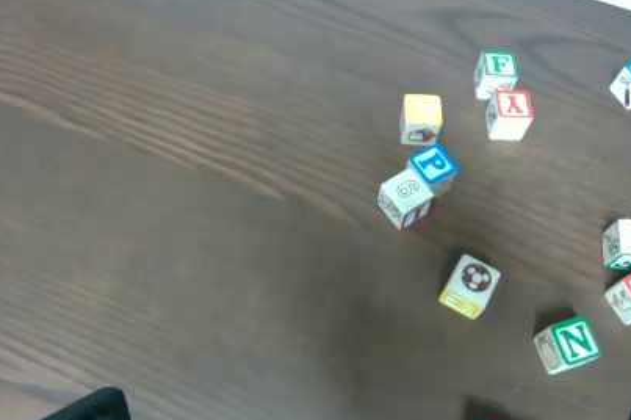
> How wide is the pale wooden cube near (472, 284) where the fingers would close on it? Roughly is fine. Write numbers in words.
Twenty-nine millimetres
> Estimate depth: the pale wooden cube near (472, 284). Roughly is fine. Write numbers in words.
Three hundred fifty-four millimetres
